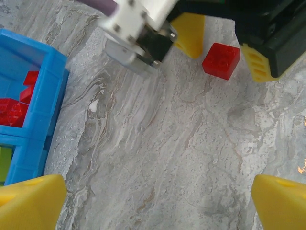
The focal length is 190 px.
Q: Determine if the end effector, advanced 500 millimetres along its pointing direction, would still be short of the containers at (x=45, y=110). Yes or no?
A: No.
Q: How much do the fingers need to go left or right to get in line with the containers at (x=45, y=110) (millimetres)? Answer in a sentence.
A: For the fingers to line up with the containers at (x=45, y=110), the hand should shift 179 millimetres to the left.
